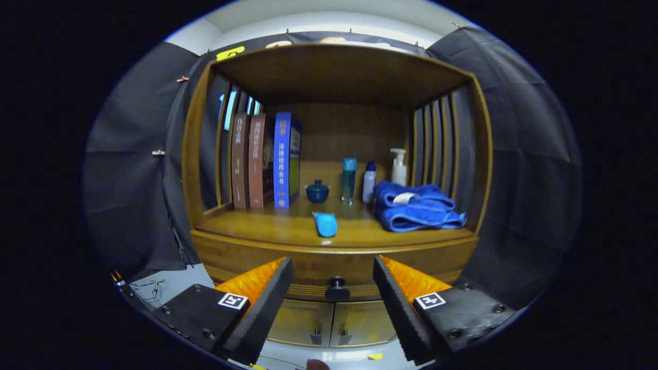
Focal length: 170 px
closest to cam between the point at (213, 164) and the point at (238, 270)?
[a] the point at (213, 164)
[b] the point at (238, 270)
[b] the point at (238, 270)

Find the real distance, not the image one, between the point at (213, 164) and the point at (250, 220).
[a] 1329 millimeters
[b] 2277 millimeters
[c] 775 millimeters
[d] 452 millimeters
[c] 775 millimeters

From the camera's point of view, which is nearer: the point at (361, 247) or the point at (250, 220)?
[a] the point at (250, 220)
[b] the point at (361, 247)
[b] the point at (361, 247)

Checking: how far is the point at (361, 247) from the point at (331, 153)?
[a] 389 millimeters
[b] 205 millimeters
[a] 389 millimeters

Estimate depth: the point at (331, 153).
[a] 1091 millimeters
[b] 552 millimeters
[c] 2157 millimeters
[b] 552 millimeters

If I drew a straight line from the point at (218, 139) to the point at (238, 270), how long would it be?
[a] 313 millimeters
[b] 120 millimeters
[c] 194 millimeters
[a] 313 millimeters

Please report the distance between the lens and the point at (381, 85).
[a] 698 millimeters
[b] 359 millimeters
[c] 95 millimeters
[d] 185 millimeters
[b] 359 millimeters

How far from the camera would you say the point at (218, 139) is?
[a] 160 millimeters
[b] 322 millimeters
[b] 322 millimeters

